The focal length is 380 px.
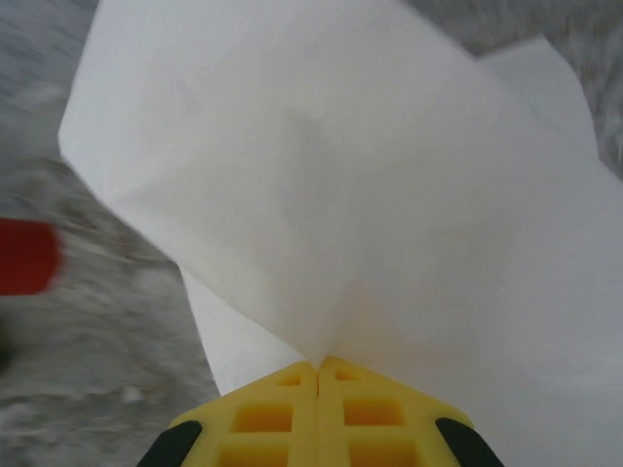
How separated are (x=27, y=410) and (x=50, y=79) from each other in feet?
1.363

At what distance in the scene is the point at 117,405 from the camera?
0.406 meters

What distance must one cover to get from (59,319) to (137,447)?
17.7 cm

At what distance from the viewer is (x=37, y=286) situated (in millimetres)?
441

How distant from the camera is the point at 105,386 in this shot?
0.414 meters

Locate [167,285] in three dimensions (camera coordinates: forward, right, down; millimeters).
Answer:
(396, -151, 54)

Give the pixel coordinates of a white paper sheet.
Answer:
[341,195]

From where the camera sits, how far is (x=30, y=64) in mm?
490

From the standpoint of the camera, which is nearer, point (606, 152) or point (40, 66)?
point (606, 152)

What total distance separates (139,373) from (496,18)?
0.473 meters

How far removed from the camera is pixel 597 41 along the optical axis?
28.0 centimetres

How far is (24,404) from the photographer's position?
45.4 centimetres

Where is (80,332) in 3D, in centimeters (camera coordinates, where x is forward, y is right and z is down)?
(43.4, -26.8, 11.3)

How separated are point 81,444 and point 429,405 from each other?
492mm

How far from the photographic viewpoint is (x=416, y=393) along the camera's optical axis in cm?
7.2

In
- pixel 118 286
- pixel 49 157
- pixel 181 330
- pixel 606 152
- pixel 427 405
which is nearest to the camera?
pixel 427 405

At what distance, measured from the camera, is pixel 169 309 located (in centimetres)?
39.3

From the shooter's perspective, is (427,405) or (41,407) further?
(41,407)
